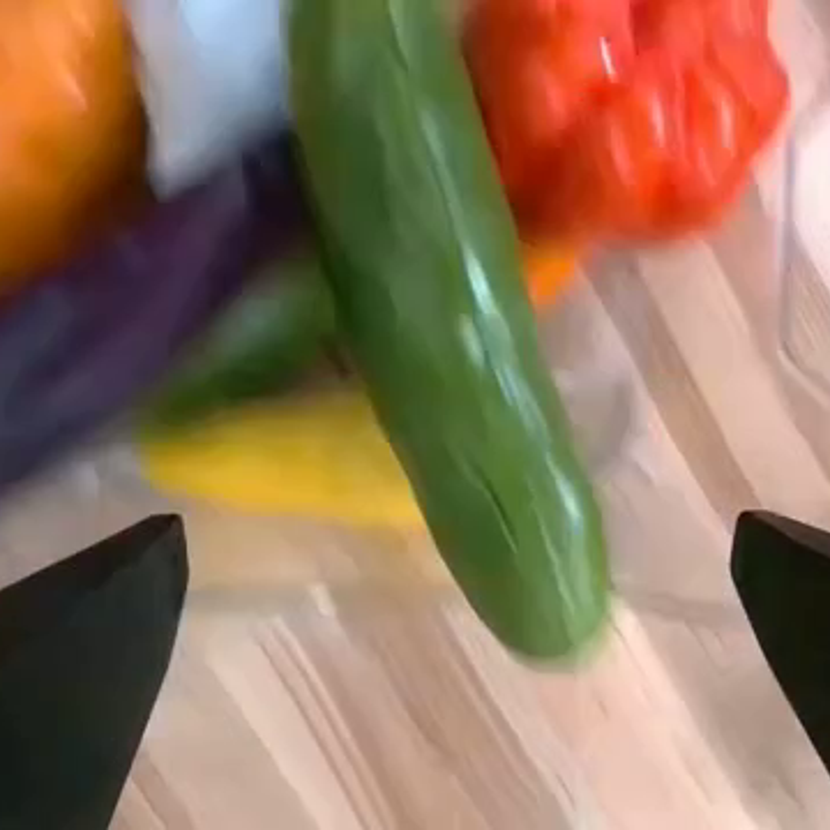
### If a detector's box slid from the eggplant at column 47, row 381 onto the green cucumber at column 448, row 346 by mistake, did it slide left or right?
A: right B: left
A

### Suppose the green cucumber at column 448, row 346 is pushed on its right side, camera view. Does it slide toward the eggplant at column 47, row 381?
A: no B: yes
B

